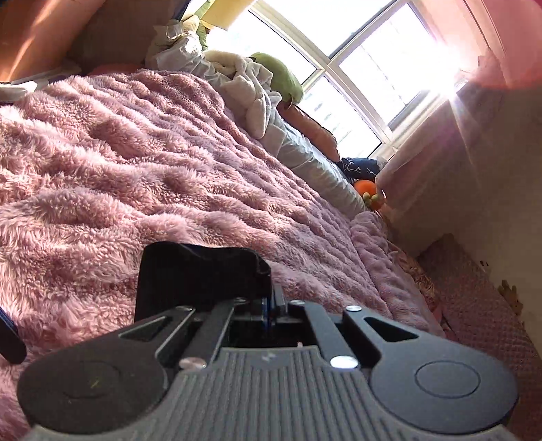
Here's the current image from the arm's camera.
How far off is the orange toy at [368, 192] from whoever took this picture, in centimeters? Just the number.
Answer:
149.2
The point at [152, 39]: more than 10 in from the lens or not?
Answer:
Yes
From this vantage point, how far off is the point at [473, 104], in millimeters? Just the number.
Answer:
1166
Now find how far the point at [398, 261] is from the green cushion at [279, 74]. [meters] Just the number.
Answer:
1.169
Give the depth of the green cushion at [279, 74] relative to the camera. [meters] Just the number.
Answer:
1.231
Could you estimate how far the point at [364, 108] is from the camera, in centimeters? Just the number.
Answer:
187.5
